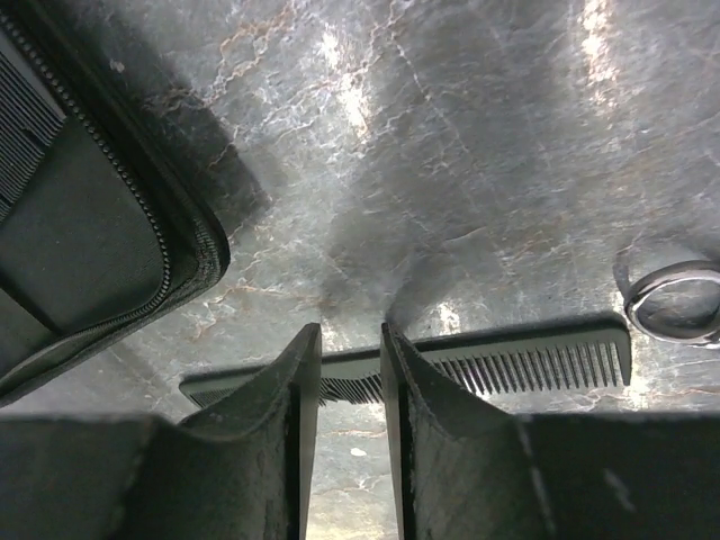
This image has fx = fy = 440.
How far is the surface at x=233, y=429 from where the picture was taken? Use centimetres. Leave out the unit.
6.6
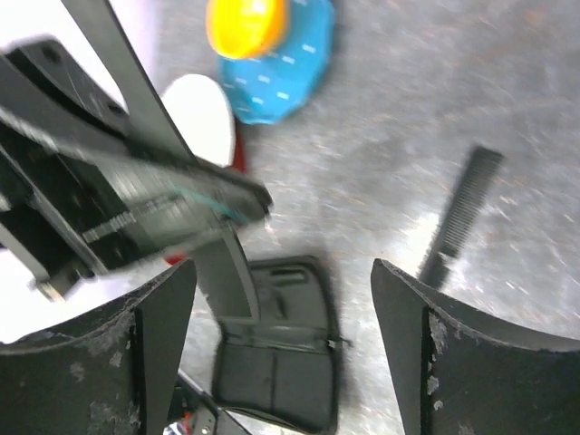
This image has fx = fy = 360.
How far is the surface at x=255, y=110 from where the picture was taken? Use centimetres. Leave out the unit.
48.8
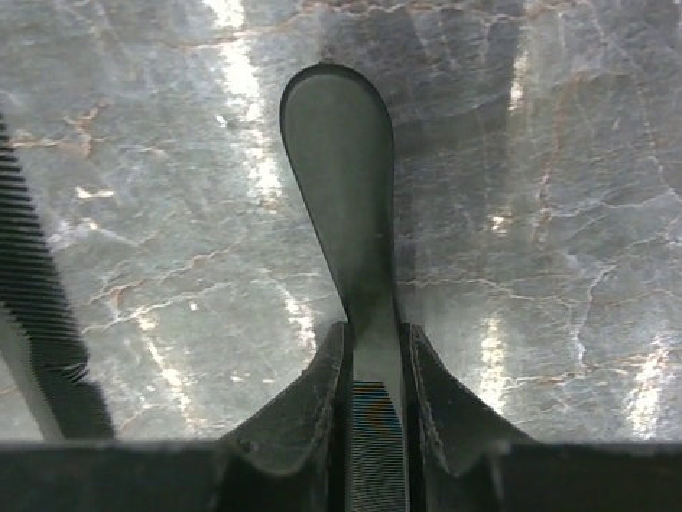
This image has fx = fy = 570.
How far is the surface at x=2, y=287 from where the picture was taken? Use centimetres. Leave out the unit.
17.0
